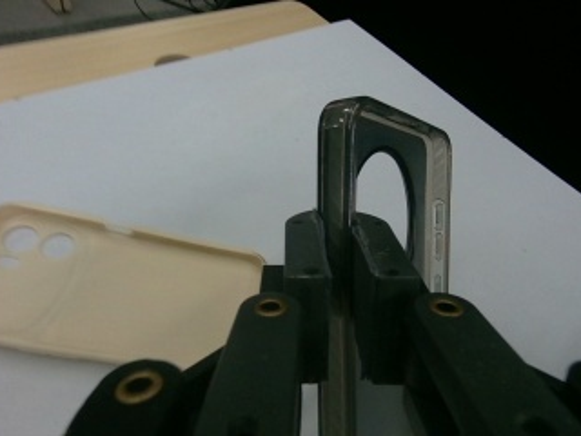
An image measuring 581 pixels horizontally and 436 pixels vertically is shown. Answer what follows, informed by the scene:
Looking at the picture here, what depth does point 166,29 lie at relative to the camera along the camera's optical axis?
441 millimetres

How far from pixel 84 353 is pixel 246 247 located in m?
0.112

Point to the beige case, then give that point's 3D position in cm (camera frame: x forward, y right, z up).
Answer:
[88,297], at (22.6, -11.5, -4.5)

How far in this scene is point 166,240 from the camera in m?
0.256

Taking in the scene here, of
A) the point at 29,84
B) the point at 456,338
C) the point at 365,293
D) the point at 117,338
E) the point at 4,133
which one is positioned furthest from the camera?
the point at 29,84

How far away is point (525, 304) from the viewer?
0.301 metres

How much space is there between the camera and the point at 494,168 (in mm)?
394

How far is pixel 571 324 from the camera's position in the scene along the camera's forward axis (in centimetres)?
29.8

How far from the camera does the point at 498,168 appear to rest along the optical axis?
1.298 ft

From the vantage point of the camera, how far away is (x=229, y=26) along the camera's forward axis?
0.476 metres

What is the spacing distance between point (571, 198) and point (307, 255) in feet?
1.366

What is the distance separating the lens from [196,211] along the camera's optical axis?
0.917 feet

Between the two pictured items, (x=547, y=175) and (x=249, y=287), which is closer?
(x=249, y=287)

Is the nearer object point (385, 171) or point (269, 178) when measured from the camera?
point (269, 178)

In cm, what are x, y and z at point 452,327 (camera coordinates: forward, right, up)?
(6.5, 2.7, -1.8)

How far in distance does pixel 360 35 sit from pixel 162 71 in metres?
0.261

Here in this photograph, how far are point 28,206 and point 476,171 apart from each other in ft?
1.225

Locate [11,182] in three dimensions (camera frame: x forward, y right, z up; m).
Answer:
(0.259, -0.181, 0.023)
